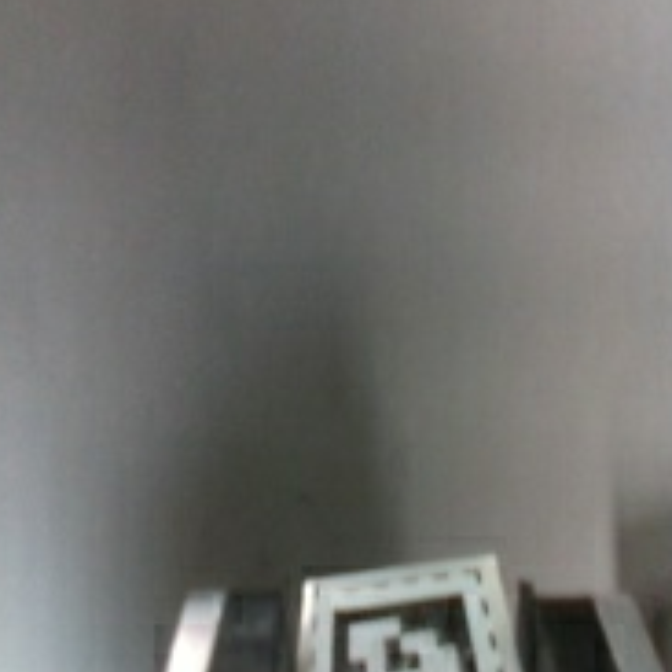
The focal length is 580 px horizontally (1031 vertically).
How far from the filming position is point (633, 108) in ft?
0.509

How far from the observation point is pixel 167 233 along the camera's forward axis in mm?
159

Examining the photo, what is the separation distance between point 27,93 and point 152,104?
31mm

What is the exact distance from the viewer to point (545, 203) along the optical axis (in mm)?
159

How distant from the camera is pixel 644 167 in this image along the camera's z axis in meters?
0.158

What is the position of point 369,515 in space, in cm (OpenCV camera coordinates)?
(1.0, 3.0, 17.4)

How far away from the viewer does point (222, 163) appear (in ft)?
0.513

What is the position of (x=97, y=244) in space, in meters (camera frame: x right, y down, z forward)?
(-0.064, -0.014, 0.159)

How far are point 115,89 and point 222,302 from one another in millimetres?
41

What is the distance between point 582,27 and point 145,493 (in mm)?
142

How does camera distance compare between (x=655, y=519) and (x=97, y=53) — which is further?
(x=655, y=519)

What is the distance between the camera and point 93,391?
0.545ft

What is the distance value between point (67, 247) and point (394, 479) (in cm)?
9.7

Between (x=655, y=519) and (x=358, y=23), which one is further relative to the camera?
(x=655, y=519)

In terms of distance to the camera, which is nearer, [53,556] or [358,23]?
[358,23]

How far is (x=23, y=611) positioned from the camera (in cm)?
17.6

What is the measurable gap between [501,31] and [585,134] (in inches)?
1.14

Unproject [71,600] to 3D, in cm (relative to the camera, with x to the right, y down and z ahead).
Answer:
(-7.7, 4.4, 17.6)

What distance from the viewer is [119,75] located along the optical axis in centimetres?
15.2

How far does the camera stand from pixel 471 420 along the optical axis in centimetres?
16.9
